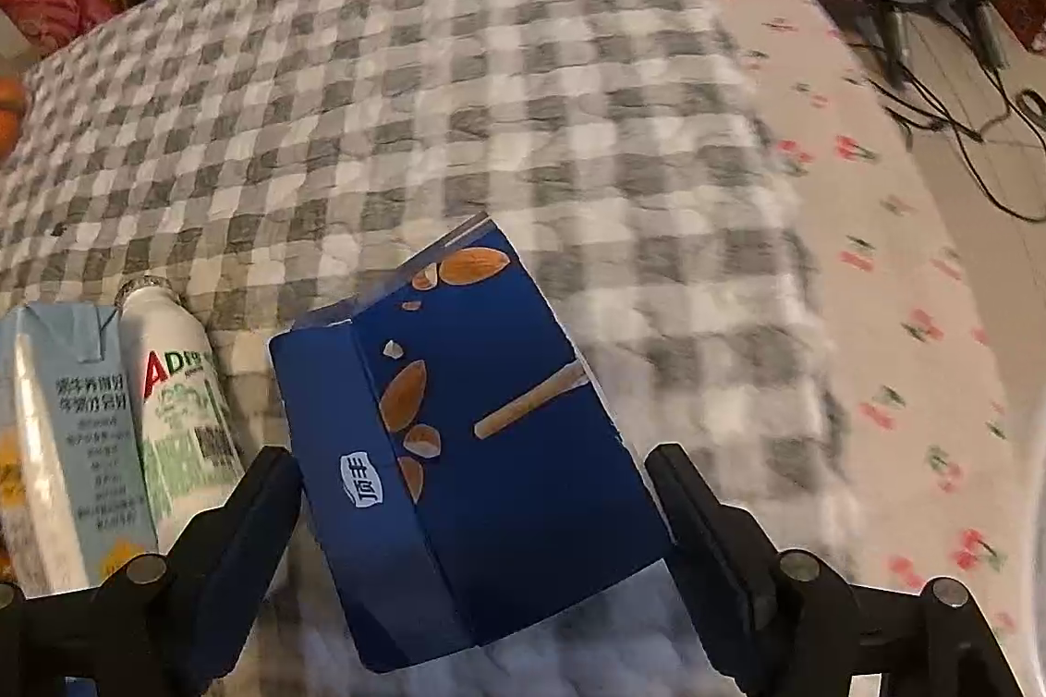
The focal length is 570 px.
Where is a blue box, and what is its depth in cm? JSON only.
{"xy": [477, 493], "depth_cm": 10.3}
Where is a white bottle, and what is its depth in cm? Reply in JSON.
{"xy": [189, 450], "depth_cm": 14.0}
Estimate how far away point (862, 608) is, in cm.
6.1
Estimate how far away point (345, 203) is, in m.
0.21
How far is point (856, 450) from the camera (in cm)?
13.3
